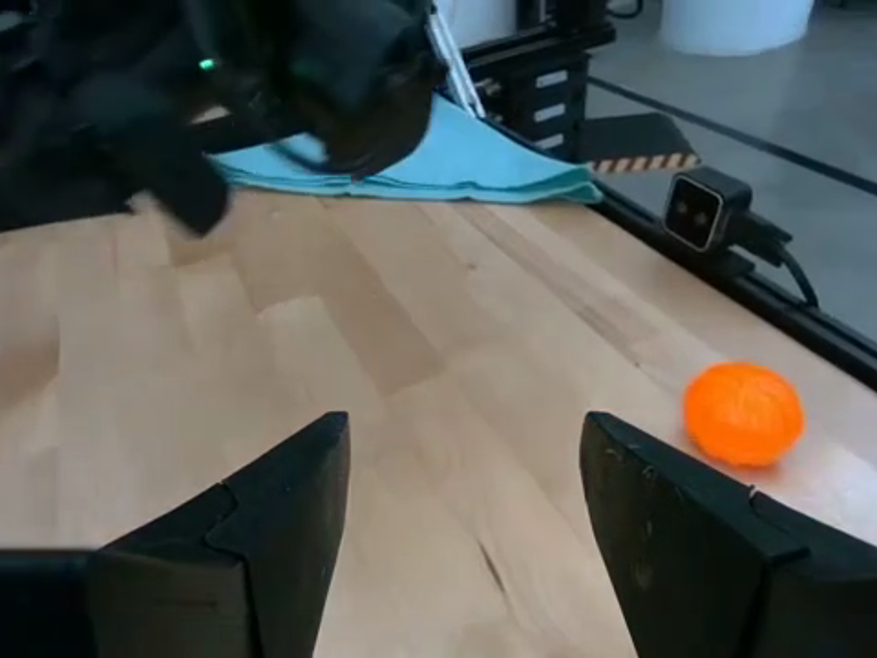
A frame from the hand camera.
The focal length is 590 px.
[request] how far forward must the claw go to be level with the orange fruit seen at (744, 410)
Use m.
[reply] 0.152
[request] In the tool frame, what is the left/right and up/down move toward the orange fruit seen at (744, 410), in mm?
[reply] 145 to the right, 73 down
